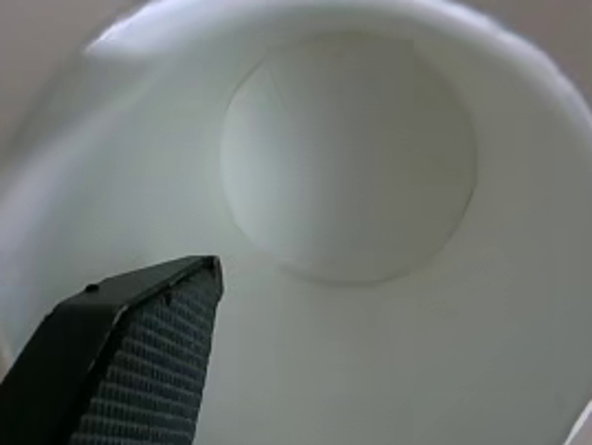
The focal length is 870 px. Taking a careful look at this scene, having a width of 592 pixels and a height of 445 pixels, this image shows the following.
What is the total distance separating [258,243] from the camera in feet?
0.601

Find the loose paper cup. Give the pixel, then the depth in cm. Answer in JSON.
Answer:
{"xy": [315, 261], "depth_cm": 18.3}

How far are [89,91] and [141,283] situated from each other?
28mm

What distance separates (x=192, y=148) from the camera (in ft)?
0.526

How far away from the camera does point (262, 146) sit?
7.12 inches

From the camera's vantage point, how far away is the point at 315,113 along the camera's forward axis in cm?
17.9

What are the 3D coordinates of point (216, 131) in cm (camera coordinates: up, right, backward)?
(1.8, -1.5, -17.7)

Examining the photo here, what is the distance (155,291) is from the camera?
0.286ft

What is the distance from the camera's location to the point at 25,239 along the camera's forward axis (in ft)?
0.346

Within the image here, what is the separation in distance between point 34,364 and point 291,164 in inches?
4.41

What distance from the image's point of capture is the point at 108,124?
0.115m

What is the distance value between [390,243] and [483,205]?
22 millimetres

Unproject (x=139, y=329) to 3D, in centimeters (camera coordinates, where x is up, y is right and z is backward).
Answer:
(-1.0, -1.4, -7.9)

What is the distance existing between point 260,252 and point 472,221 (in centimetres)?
4.4

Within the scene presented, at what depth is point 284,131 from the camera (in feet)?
0.592
